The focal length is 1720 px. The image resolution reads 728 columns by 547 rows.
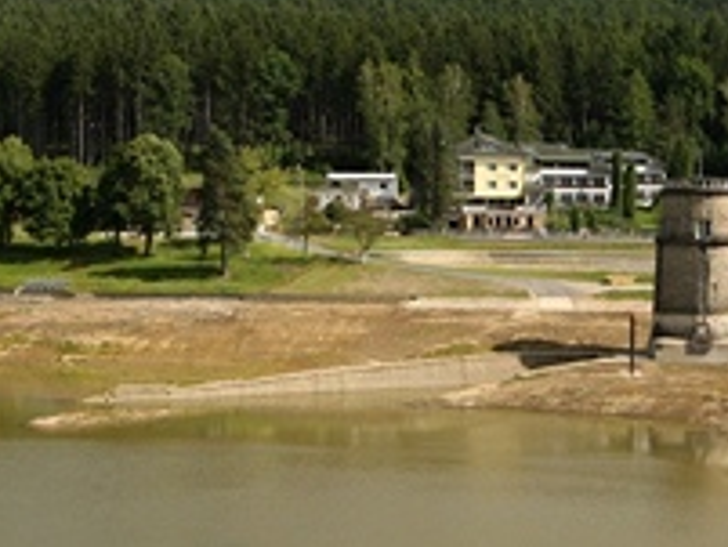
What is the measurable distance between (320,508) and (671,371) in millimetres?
27622

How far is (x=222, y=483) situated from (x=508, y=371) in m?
24.3

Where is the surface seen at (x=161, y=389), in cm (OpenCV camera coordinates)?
(-691, 395, 5807)

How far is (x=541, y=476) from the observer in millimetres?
44635

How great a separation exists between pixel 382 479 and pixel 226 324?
31.5 metres

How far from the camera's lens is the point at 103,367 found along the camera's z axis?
226 feet

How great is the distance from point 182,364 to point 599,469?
26712mm

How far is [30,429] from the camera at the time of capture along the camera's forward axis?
5138cm

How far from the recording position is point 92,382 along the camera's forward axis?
213ft

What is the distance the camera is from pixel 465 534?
119ft

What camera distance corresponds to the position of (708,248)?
65745 millimetres

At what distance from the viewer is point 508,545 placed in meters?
35.3

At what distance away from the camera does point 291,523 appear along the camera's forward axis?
36814 millimetres

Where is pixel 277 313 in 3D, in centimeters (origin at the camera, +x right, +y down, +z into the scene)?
(-384, 177, 7534)

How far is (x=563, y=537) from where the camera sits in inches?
1434

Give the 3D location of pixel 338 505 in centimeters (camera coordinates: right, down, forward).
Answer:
(-59, 536, 3949)
